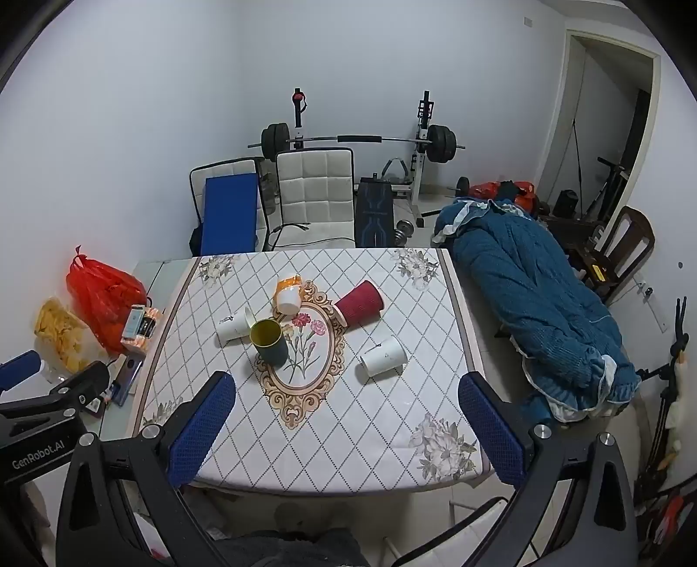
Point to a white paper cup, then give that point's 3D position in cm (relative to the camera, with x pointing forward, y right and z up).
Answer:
(235, 325), at (60.4, -26.5, -7.1)

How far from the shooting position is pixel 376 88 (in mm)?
1687

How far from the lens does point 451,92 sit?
5.467 ft

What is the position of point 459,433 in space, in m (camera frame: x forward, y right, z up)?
(0.486, 0.244, -0.296)

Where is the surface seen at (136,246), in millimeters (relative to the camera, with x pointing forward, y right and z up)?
(830, -853, 202)

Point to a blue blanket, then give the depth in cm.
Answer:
(536, 297), 111.6 cm

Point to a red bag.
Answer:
(102, 287)

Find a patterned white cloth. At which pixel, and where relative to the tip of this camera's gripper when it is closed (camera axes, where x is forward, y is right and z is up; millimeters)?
(370, 436), offset (366, 49, -250)

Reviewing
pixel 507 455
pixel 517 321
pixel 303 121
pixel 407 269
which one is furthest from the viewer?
pixel 303 121

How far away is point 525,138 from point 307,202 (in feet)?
7.664

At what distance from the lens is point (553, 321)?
980mm

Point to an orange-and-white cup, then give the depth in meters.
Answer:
(288, 293), 0.655 meters

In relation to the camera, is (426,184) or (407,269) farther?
(426,184)

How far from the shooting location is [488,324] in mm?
1523

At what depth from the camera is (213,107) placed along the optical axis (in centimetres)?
125.2

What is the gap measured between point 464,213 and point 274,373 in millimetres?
1611

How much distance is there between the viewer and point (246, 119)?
5.967ft

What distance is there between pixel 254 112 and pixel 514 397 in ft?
9.066

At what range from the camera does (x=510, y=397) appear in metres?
1.194

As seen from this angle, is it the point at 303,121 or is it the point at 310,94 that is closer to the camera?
the point at 310,94

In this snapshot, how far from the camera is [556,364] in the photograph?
2.804 ft

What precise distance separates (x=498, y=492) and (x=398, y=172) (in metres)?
2.535

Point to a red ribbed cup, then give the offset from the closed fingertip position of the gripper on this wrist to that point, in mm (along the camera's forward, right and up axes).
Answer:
(360, 302), offset (503, 32, 20)
